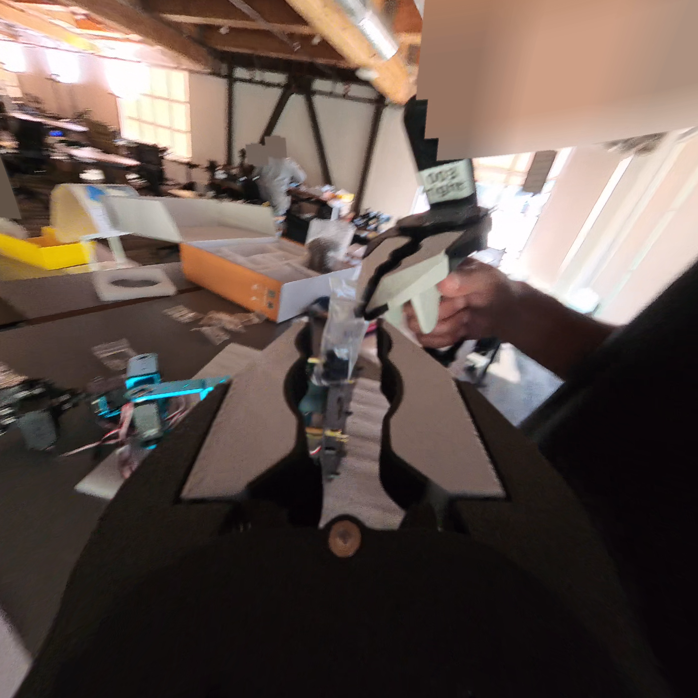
Pixel (221, 345) appears at a camera distance of 498 mm.
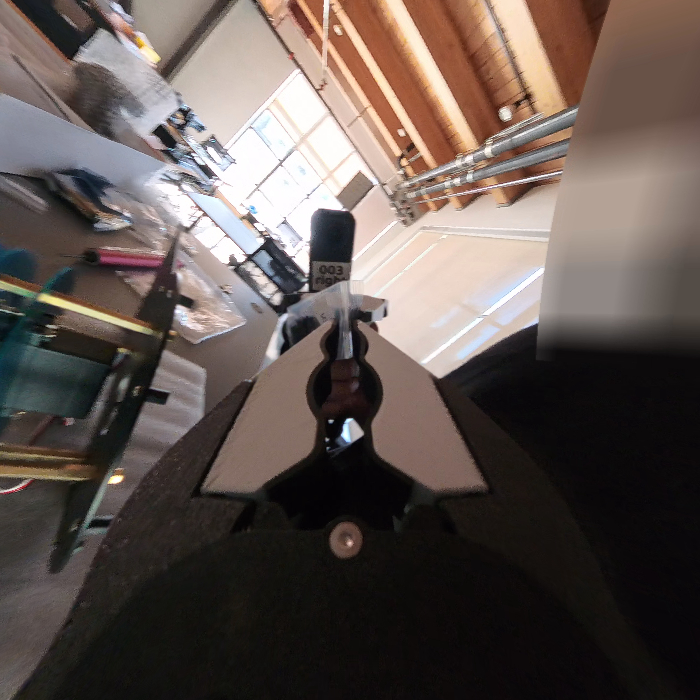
Pixel (525, 420) appears at a camera distance of 224 mm.
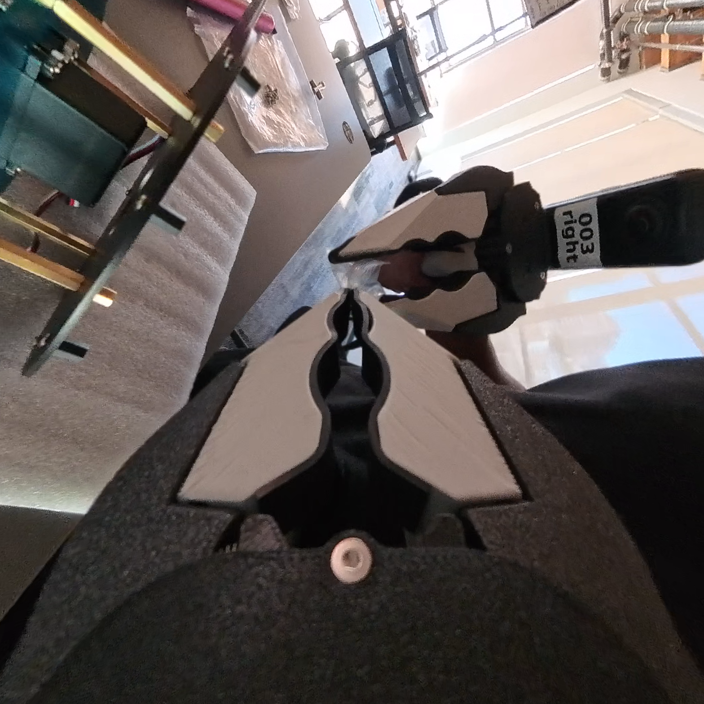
Pixel (177, 359) appears at a camera distance of 242 mm.
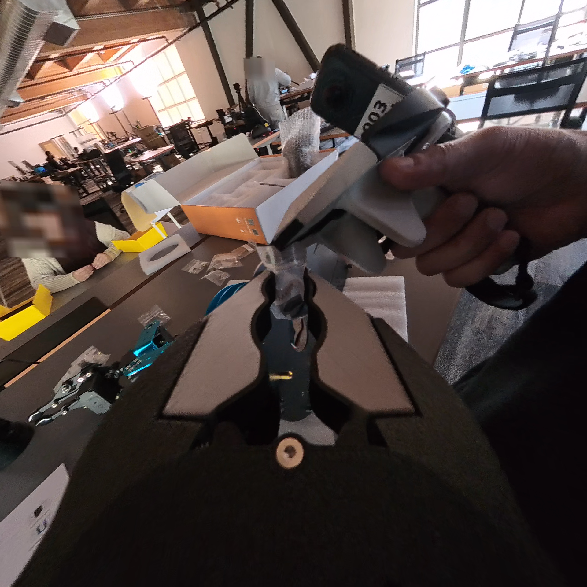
Pixel (15, 69) appears at a camera distance of 3843 mm.
